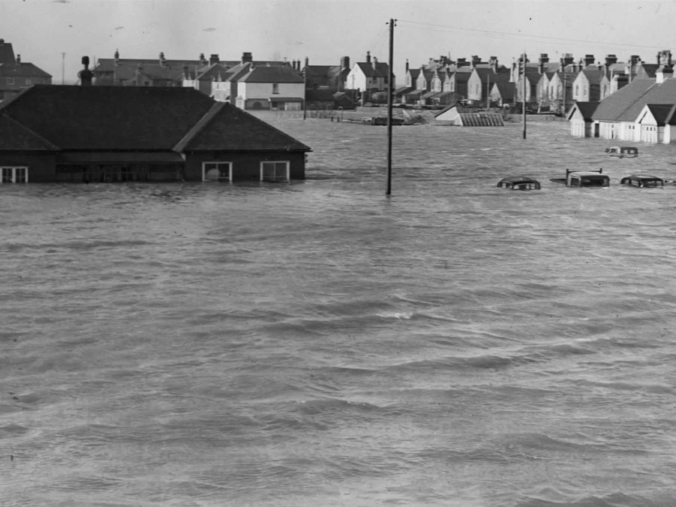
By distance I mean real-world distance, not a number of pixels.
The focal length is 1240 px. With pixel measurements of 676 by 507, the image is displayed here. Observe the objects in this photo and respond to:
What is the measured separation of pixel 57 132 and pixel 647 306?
38014 mm

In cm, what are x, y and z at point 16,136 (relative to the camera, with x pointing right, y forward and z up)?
(-1555, 5968, 566)

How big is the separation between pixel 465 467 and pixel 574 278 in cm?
1834

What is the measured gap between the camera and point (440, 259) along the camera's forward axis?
3940cm

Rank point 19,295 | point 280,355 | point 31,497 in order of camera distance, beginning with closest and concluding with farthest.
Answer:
1. point 31,497
2. point 280,355
3. point 19,295

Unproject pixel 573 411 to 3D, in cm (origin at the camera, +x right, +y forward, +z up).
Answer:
(413, 2170, -278)

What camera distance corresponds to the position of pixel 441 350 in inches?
1037

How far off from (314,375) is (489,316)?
24.3ft

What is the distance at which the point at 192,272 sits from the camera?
35848 mm

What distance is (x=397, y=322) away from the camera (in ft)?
96.4

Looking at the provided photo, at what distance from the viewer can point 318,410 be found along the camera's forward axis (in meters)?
21.6

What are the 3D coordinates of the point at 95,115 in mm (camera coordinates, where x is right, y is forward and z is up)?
(-12594, 64045, 7143)

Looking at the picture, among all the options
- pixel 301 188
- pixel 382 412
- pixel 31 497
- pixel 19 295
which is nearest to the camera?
pixel 31 497

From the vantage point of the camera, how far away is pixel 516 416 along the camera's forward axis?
2133 cm

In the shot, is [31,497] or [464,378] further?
[464,378]

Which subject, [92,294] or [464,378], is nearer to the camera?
[464,378]

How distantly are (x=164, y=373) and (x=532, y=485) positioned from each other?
874 centimetres

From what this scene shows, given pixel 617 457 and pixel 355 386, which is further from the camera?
pixel 355 386

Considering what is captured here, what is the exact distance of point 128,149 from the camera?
6256 centimetres

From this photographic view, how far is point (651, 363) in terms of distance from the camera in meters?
25.4

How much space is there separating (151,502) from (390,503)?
321cm

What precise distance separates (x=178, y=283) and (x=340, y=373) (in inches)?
420

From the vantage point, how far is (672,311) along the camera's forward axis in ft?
102
